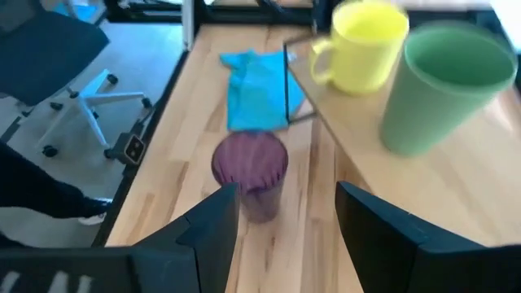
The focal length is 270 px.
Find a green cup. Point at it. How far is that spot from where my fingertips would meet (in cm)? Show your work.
Where the fingertips would meet: pixel (291, 192), depth ≈ 10.9 cm
Green cup: pixel (458, 65), depth ≈ 25.7 cm
Ahead = object depth − fingertip depth = 25.7 − 10.9 = 14.8 cm
Right of the fingertips ≈ 17.9 cm
Down from the fingertips ≈ -9.9 cm
Straight-line distance = √(ahead² + right² + down²) = √(14.8² + 17.9² + (-9.9)²) = 25.2 cm
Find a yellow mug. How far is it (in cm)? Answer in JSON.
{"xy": [369, 28], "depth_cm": 34.8}
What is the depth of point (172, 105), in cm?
58.9
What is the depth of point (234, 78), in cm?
59.5
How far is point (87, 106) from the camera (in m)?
1.60
